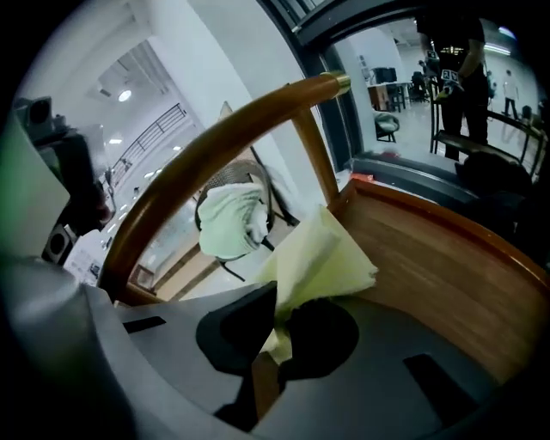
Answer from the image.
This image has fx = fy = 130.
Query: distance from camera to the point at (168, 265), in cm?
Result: 129.1 cm.
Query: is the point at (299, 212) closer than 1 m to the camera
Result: Yes.
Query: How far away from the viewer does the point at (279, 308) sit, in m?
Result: 0.091 m.
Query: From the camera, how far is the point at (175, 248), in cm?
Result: 143.8 cm.
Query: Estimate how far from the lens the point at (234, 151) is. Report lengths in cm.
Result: 7.7 cm.
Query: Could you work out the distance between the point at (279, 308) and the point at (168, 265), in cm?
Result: 195.5 cm.
